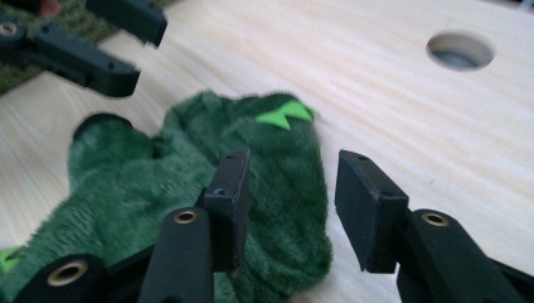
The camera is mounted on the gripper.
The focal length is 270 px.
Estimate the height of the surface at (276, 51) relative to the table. 0.0 cm.
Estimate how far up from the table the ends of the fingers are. 6.3 cm.
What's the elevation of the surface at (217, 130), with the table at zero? 3.1 cm.
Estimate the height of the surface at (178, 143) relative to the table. 3.3 cm.
